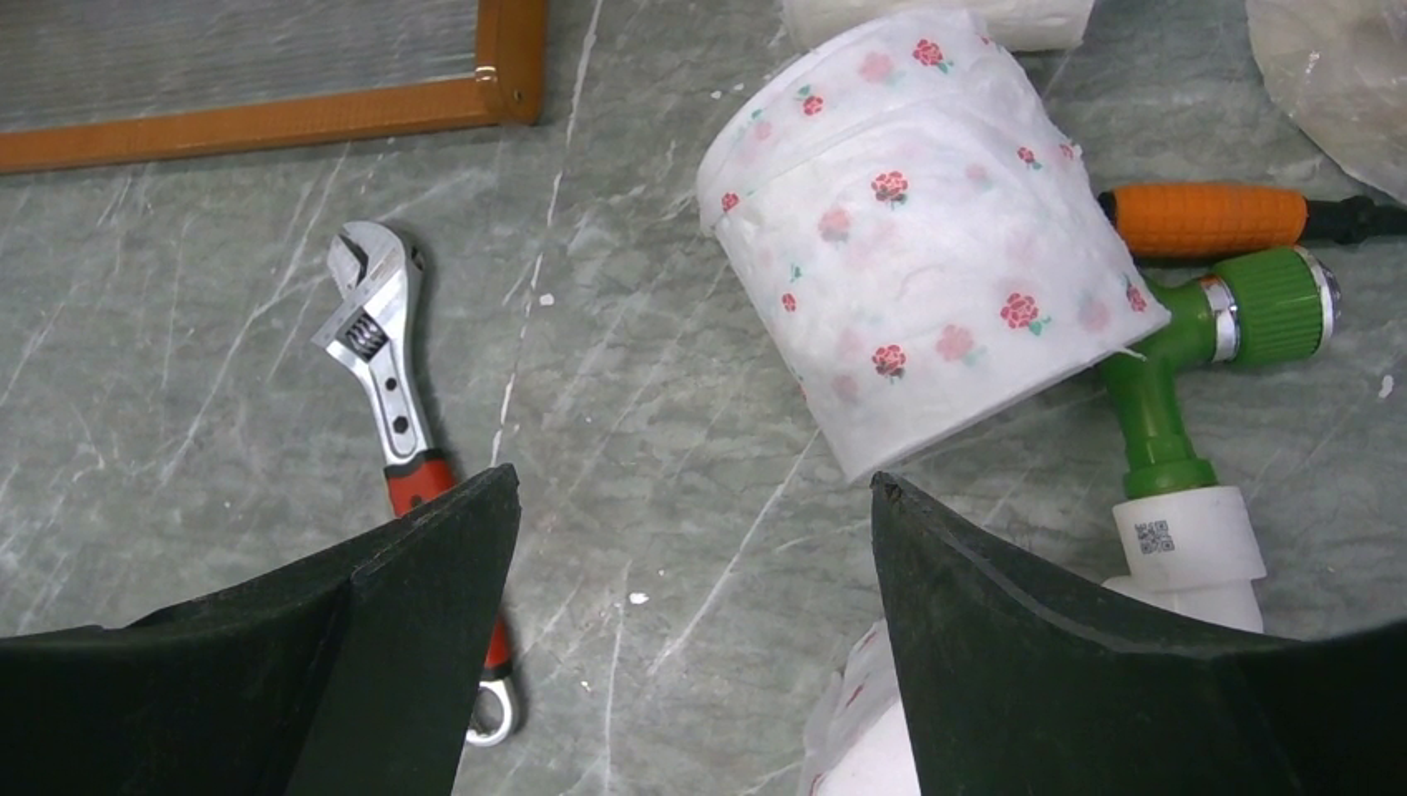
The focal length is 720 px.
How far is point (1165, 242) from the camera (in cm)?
25.3
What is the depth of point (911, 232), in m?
0.196
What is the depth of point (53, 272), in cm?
42.5
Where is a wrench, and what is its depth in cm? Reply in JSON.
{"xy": [374, 261], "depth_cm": 34.8}
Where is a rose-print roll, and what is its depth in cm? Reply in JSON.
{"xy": [901, 214], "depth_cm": 19.7}
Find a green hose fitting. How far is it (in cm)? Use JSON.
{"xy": [1258, 310], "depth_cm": 23.2}
